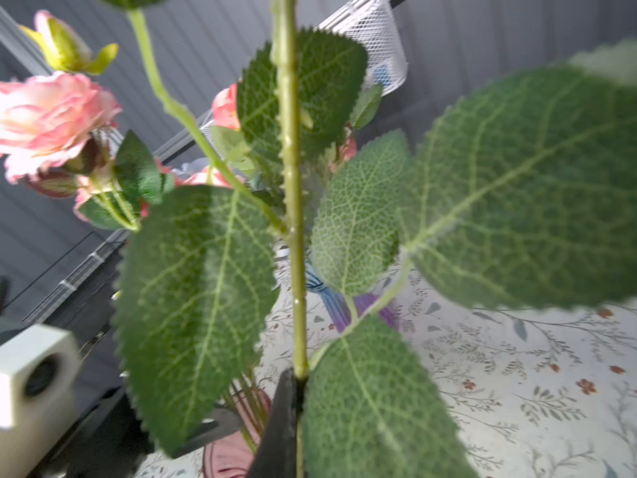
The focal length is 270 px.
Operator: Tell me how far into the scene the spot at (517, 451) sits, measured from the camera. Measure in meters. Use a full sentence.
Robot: From the viewpoint of this photo, the spot at (517, 451) is 0.351 m away.
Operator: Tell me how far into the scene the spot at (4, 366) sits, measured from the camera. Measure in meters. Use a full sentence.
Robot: From the viewpoint of this photo, the spot at (4, 366) is 0.111 m away.
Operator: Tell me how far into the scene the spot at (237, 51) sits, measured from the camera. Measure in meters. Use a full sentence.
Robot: From the viewpoint of this photo, the spot at (237, 51) is 0.535 m away.
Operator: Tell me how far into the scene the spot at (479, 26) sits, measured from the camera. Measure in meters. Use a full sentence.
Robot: From the viewpoint of this photo, the spot at (479, 26) is 0.428 m away.
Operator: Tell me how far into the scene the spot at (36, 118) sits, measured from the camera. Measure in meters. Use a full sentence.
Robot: From the viewpoint of this photo, the spot at (36, 118) is 0.141 m away.
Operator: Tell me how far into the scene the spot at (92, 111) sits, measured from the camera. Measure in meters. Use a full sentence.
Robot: From the viewpoint of this photo, the spot at (92, 111) is 0.159 m away.
